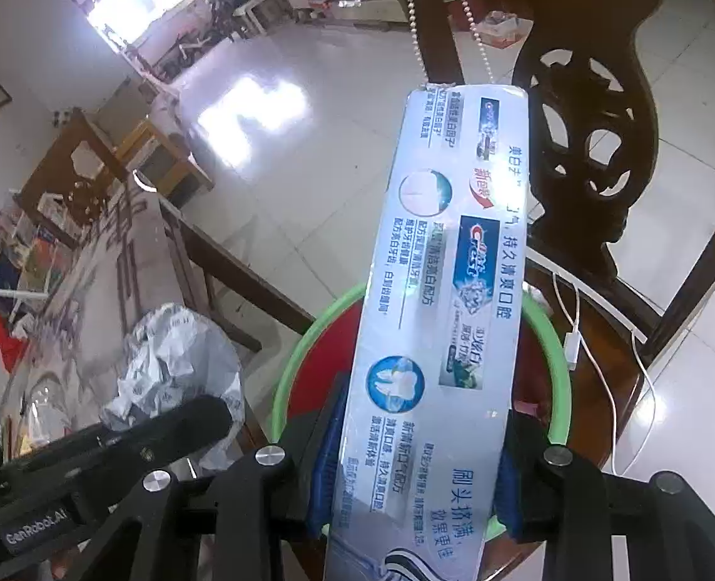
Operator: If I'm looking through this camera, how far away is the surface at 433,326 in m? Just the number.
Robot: 0.09
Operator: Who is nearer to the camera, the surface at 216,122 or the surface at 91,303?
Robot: surface at 91,303
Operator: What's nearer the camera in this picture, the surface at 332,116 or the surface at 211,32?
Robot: surface at 332,116
